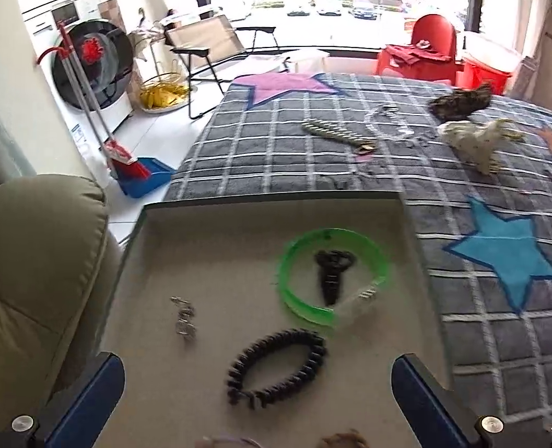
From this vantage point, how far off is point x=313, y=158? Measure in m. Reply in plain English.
The depth of point x=313, y=158 is 0.336 m.

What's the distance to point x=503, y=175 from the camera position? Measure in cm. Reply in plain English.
Seen from the camera, point x=503, y=175 lies at a depth of 30.7 cm.

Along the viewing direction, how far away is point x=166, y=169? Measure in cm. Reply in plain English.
Point x=166, y=169 is at a depth of 127.5 cm.

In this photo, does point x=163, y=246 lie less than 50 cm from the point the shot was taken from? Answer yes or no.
Yes.

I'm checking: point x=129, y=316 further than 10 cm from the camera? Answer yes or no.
Yes.

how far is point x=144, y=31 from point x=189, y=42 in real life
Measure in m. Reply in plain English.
The distance from point x=189, y=42 to point x=144, y=31 is 0.315 m.

